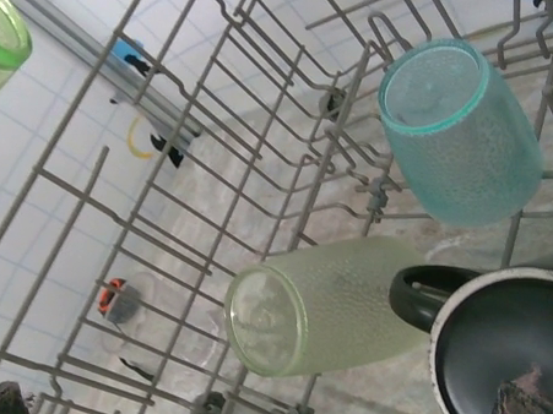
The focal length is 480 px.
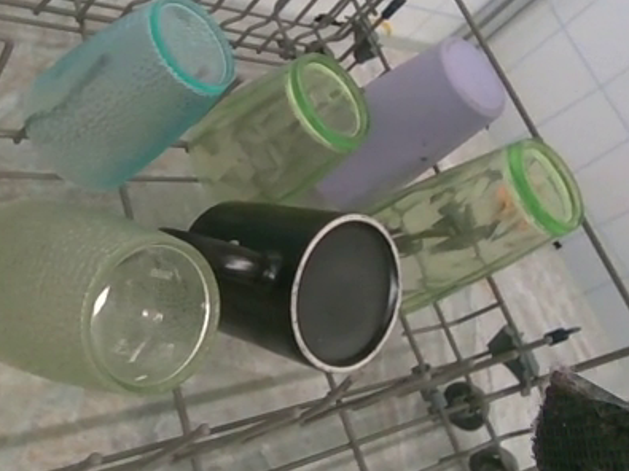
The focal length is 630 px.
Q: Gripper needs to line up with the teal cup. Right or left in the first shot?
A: Right
